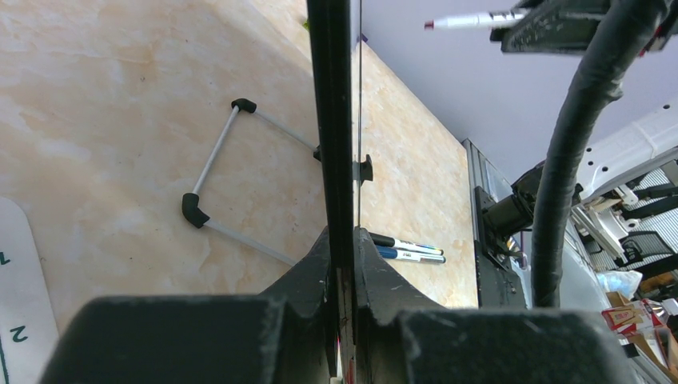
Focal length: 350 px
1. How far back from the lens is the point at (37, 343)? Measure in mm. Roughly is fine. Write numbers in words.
one hundred fifty-two millimetres
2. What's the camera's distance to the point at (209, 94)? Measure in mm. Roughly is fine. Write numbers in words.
three hundred eleven millimetres
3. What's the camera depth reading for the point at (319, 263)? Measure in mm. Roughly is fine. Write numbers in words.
one hundred one millimetres
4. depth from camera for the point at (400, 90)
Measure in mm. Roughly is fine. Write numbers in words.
seven hundred thirty-three millimetres
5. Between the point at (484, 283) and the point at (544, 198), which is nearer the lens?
the point at (544, 198)
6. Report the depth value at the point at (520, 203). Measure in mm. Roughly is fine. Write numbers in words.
five hundred seventy-four millimetres
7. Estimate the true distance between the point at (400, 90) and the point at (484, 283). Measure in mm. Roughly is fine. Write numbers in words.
four hundred thirty-one millimetres
